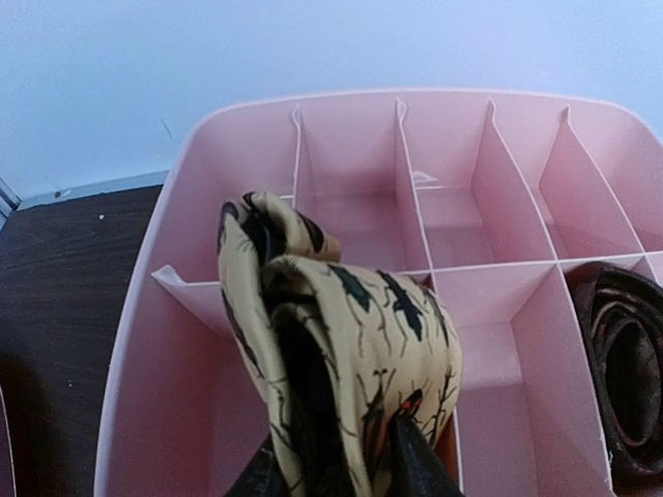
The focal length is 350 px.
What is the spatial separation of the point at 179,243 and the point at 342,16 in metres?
0.187

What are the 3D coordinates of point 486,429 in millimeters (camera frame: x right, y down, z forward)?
(76, 90, 158)

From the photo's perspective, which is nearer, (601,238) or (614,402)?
(614,402)

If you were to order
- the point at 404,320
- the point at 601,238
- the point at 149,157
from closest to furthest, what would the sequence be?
the point at 404,320, the point at 601,238, the point at 149,157

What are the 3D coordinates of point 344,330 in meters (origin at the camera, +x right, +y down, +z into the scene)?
(0.001, 0.014, 0.069)

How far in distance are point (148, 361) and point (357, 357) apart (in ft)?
0.358

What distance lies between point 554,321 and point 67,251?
375 mm

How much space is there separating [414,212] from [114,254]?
0.239 meters

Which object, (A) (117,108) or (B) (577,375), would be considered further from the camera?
(A) (117,108)

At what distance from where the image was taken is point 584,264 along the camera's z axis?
133 millimetres

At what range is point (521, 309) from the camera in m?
0.172

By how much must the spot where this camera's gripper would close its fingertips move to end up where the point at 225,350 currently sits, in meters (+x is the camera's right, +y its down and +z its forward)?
(-0.070, 0.002, 0.102)

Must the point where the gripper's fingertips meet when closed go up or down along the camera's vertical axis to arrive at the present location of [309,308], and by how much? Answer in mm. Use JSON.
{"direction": "up", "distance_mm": 42}

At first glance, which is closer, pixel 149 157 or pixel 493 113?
pixel 493 113

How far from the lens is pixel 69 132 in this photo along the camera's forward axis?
0.268 metres

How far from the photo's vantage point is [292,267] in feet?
0.248

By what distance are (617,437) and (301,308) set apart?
0.127 m

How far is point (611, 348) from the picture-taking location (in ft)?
0.387

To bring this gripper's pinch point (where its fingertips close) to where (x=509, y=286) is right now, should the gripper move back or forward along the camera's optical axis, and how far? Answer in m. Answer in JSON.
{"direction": "forward", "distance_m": 0.057}

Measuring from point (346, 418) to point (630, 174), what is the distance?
24.9 cm

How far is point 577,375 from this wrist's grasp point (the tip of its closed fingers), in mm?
100

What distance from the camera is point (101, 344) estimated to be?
20.4cm

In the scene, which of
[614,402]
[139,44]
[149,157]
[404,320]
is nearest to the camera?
[404,320]

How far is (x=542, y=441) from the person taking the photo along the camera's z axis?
0.140m

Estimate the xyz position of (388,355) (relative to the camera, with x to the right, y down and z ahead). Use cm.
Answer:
(1.1, 2.2, 7.5)

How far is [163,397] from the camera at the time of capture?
5.32 inches

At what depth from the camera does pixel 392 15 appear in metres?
0.203
